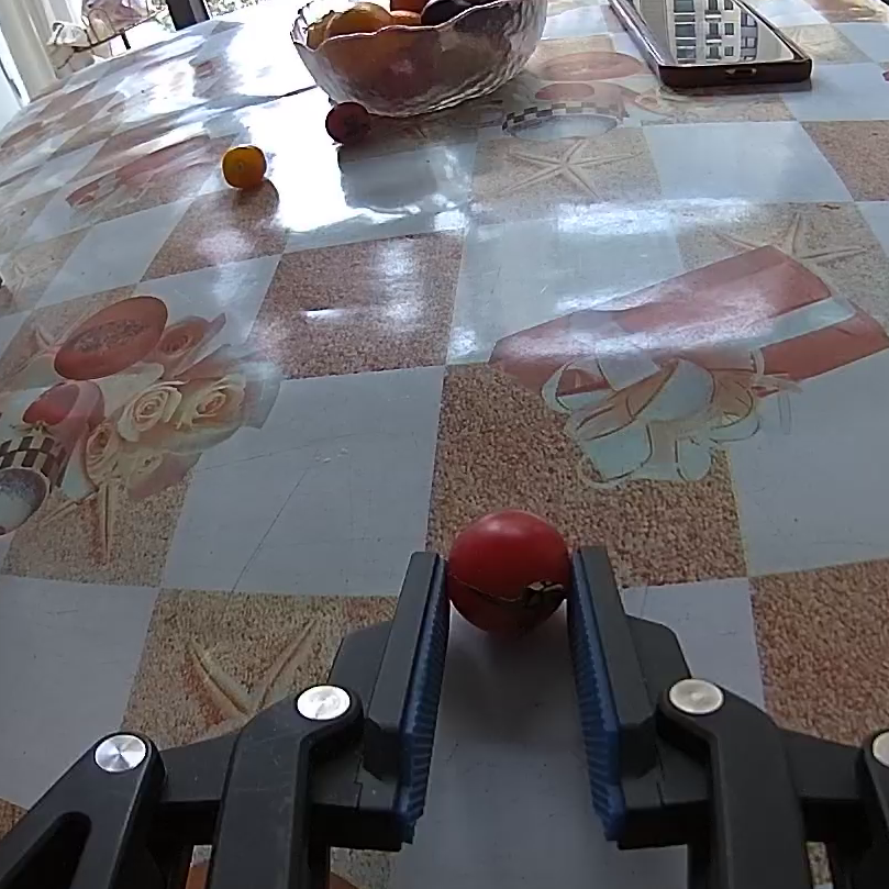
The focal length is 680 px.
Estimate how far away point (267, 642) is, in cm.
13.1
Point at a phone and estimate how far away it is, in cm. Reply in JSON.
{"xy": [693, 28], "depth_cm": 29.7}
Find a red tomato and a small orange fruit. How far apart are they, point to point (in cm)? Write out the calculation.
Red tomato: pixel (510, 558), depth ≈ 11.4 cm
Small orange fruit: pixel (242, 167), depth ≈ 26.0 cm
Offset in the image plane ≈ 17.0 cm
Depth offset = 26.0 − 11.4 = 14.6 cm
Straight-line distance = √(offset in the image plane² + depth offset²) = √(17.0² + 14.6²) = 22.4 cm
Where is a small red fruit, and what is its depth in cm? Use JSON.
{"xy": [345, 122], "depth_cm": 26.8}
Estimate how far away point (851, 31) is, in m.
0.30
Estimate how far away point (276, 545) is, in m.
0.15
